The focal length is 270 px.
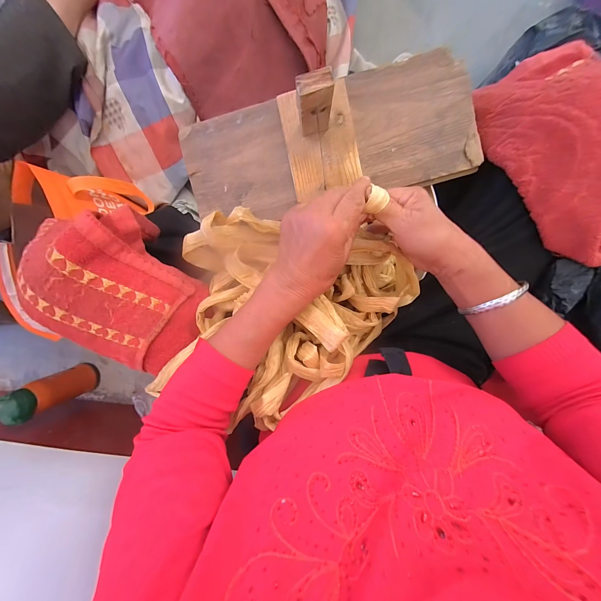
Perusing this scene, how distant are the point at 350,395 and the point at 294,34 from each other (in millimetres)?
672

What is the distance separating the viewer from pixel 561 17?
0.423m

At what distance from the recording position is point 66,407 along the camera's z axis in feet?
2.356

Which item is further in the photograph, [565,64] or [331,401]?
[565,64]

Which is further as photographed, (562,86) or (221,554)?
(562,86)

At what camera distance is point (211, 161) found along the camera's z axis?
0.374 meters

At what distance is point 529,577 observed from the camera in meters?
0.139

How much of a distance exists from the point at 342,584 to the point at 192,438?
0.151 meters

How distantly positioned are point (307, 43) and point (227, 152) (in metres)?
0.375

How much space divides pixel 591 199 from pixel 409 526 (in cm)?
37.6

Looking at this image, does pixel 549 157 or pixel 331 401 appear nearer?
pixel 331 401

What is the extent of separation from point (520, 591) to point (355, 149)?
39.9 centimetres

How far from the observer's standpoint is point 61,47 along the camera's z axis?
447mm

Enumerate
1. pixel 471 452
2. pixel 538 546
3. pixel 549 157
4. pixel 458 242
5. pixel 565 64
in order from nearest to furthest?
pixel 538 546 → pixel 471 452 → pixel 458 242 → pixel 549 157 → pixel 565 64

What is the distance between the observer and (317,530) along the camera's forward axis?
0.568ft

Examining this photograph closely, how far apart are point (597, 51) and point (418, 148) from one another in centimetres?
29.3

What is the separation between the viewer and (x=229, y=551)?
0.542 feet

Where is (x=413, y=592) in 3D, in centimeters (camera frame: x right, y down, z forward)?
(5.7, 14.7, 13.4)

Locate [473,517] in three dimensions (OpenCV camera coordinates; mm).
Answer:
(109, 137, 168)

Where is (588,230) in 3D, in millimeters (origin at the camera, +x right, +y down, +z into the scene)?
(325, -78, 300)

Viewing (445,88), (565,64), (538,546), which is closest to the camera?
(538,546)

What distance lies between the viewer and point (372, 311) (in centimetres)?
32.7

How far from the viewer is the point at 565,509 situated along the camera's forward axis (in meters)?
0.165
